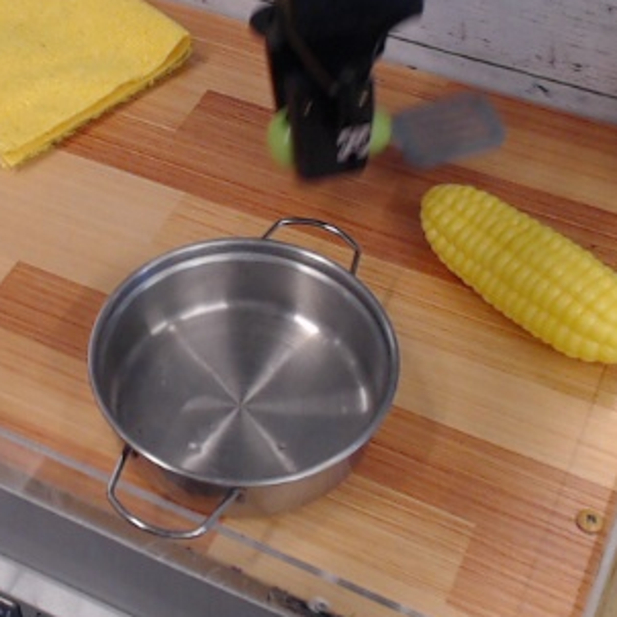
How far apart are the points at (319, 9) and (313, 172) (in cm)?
6.4
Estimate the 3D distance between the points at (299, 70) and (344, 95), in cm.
7.7
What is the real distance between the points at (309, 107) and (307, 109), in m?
0.001
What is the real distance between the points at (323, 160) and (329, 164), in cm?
0.3
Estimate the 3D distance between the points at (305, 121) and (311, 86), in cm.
1.4
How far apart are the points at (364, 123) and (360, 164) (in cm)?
4.9
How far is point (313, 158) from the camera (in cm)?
45.4
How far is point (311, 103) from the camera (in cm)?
43.4
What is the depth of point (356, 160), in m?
0.466
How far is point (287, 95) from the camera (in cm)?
48.5
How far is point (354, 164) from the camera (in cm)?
46.8
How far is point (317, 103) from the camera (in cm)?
43.5
